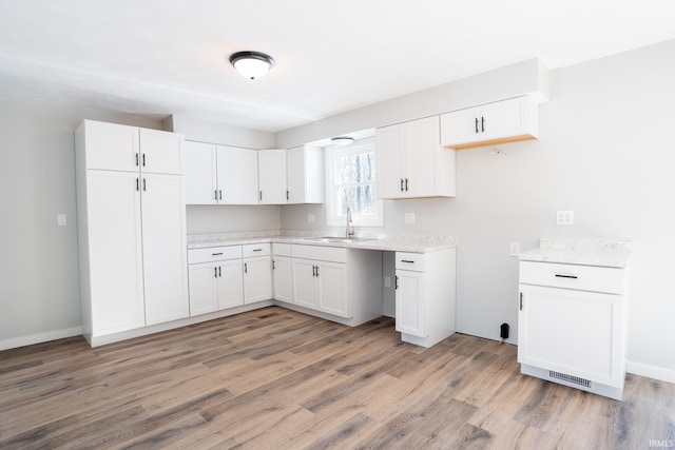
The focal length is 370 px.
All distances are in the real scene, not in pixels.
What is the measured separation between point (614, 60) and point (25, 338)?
545cm

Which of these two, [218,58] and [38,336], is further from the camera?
[38,336]

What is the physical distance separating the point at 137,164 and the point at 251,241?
1.48 m

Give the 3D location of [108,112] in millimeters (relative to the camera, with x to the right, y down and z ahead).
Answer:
(-2418, -1189, 3850)

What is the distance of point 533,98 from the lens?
9.25ft

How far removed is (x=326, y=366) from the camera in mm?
2824

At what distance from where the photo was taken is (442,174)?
10.9ft

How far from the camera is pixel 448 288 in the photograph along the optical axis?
11.1 ft

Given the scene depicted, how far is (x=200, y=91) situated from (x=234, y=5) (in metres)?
1.51

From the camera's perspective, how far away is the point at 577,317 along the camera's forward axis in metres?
2.30

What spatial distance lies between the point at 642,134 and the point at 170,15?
10.4ft

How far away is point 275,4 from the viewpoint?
2025 mm

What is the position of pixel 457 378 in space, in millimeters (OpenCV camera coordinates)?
(842, 1083, 2568)

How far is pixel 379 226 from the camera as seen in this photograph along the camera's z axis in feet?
13.6

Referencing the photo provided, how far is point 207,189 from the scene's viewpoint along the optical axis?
170 inches

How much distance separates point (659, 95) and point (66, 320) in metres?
5.35

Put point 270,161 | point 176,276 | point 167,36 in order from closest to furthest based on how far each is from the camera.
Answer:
point 167,36 < point 176,276 < point 270,161

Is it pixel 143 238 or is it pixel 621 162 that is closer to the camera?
pixel 621 162

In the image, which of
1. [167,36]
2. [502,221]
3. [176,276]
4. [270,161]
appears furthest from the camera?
[270,161]

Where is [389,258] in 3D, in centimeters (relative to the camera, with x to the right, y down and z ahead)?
(58, 37, 405)

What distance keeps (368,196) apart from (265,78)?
181 centimetres

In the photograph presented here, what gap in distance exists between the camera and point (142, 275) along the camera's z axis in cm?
358
